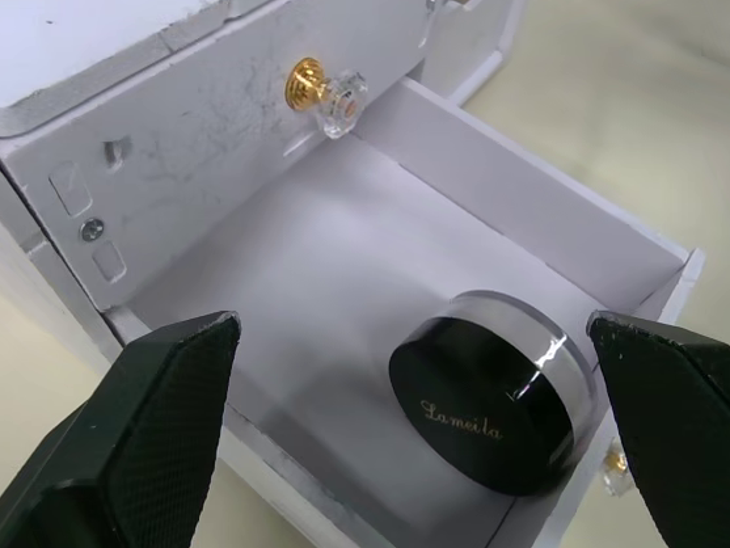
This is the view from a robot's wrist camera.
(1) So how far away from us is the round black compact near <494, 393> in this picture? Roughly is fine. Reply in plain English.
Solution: The scene depth at the round black compact near <494, 393> is 13 centimetres.
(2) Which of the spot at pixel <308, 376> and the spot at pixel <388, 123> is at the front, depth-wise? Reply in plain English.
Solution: Of the spot at pixel <388, 123> and the spot at pixel <308, 376>, the one nearer the lens is the spot at pixel <308, 376>.
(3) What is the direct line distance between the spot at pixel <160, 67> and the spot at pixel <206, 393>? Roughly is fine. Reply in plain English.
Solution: The distance from the spot at pixel <160, 67> to the spot at pixel <206, 393> is 7 centimetres.
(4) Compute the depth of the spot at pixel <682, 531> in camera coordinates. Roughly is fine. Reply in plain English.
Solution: The spot at pixel <682, 531> appears at a camera distance of 7 centimetres.
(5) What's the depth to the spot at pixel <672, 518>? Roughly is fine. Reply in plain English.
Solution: By my estimate, the spot at pixel <672, 518> is 7 centimetres from the camera.
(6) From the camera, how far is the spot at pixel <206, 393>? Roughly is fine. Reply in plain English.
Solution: The spot at pixel <206, 393> has a depth from the camera of 8 centimetres.
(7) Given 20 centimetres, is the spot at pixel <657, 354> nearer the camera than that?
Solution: yes
